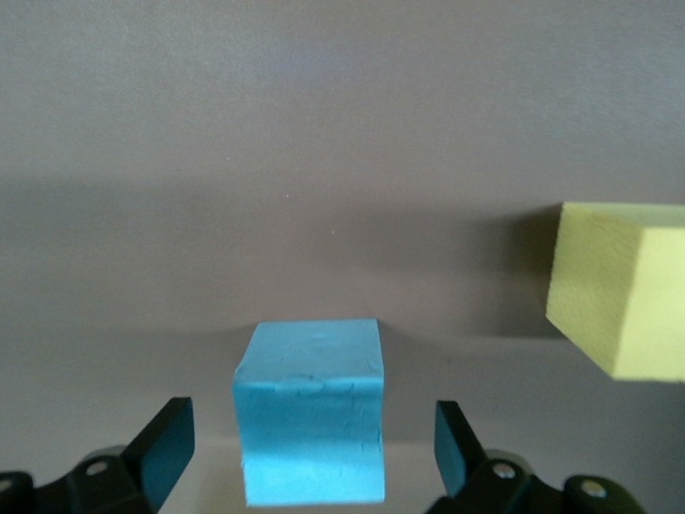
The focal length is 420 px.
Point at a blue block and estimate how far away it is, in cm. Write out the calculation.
Location: (307, 380)
Opposite edges: (236, 415), (381, 410)
Size in the image = sqrt((381 - 236)^2 + (415 - 410)^2) = 145 px
True size ≈ 5.8 cm
Depth = focal length * true size / size in the image = 420 * 5.8 / 145 = 16.8 cm
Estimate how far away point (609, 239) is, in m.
0.160
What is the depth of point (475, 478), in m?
0.102
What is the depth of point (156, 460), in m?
0.121
